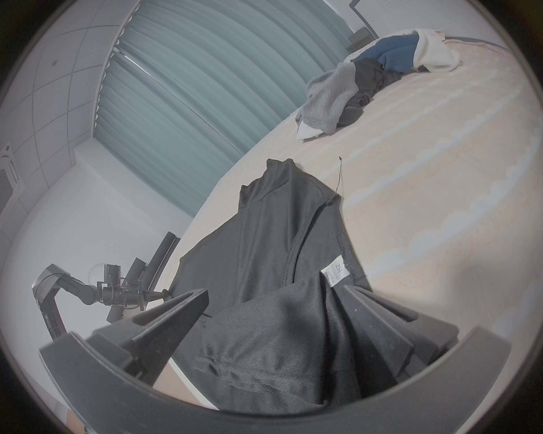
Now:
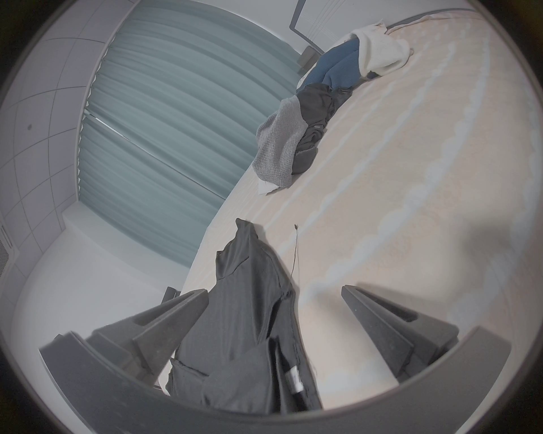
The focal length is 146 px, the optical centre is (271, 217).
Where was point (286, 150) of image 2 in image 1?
[337, 102]
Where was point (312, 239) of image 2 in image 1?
[357, 164]
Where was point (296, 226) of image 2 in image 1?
[340, 158]
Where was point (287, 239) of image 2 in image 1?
[330, 167]
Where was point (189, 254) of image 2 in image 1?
[195, 204]
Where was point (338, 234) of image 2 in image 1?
[382, 160]
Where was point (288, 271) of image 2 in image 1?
[331, 187]
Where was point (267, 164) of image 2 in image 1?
[318, 109]
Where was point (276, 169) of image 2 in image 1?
[325, 114]
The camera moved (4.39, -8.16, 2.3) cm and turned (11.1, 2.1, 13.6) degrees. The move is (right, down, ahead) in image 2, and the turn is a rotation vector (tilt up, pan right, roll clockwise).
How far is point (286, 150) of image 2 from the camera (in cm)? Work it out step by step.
Same point in image 1: (337, 102)
Lens distortion: too large to triangulate
Estimated depth ≈ 25.0 cm
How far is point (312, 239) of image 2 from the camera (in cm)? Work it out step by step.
Same point in image 1: (357, 164)
Lens distortion: too large to triangulate
Estimated depth ≈ 15.8 cm
